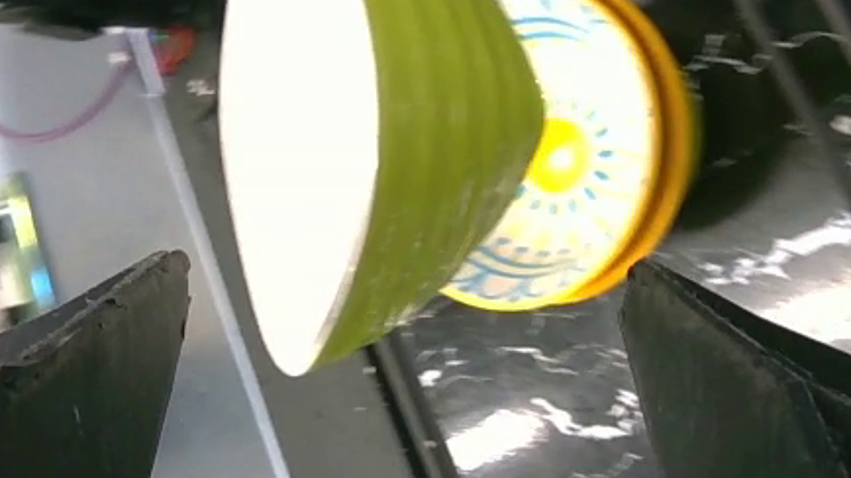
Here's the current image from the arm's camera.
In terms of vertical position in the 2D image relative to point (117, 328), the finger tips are further up.
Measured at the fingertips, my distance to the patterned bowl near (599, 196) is 17 cm.
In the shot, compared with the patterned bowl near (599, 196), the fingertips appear lower.
